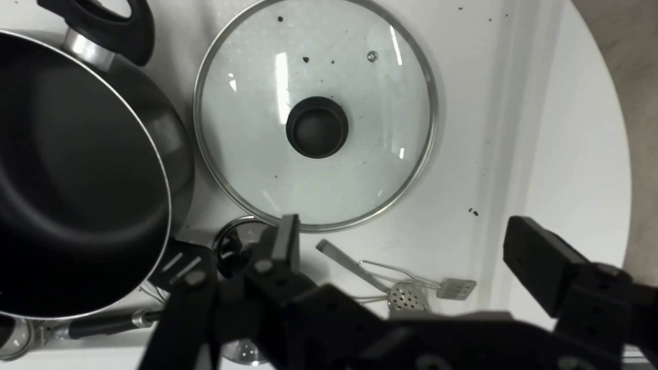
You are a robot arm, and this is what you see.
In this picture, how far from the camera is the point at x=460, y=342?
a) 39 mm
b) 59 mm
c) 89 mm
=> c
How far into the scene is the point at x=384, y=274, counting from the camera?
a) 1679 mm
b) 439 mm
c) 858 mm
=> b
Tell me if the point at x=452, y=263 is beyond 200 mm from the camera.
a) No
b) Yes
=> b
Work out how far the point at x=156, y=296 is from the camera's viewpoint.
a) 438 mm
b) 219 mm
c) 876 mm
=> a
What's the distance to the point at x=398, y=266 from the camera position?
a) 3233 mm
b) 436 mm
c) 1658 mm
d) 850 mm
=> b
how far apart the point at x=398, y=266 and the point at x=460, y=342
a) 196 mm
b) 1164 mm
c) 642 mm
d) 354 mm
=> d
How far off is the point at x=21, y=130 from whoever took this picture?
a) 1156 mm
b) 389 mm
c) 671 mm
=> b
What's the distance from my viewpoint to the point at x=252, y=196?
a) 415 mm
b) 791 mm
c) 1509 mm
=> a
